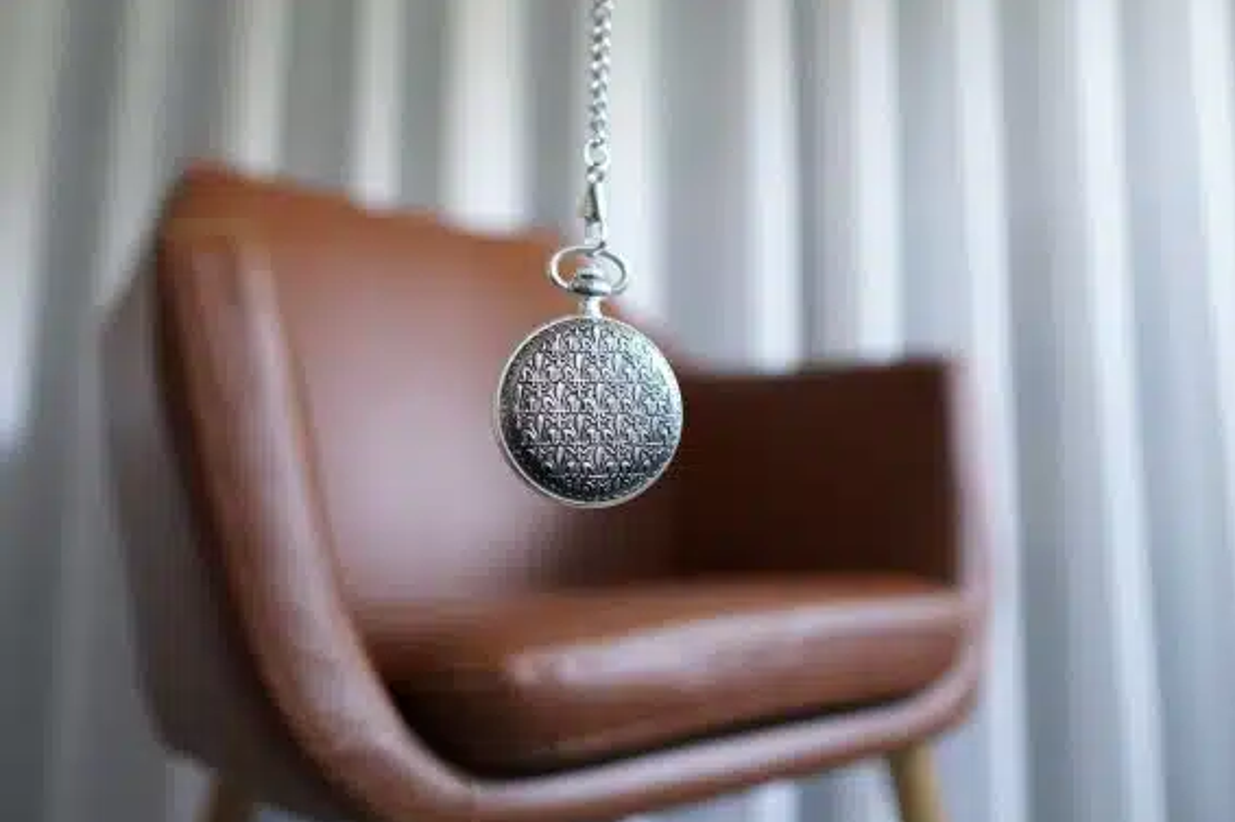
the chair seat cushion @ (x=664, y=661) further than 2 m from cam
No.
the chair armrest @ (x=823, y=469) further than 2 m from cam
No.
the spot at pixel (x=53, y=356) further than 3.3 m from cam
No.
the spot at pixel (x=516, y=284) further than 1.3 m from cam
Yes.
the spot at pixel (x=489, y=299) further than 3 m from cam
No.
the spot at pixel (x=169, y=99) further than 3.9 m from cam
No.
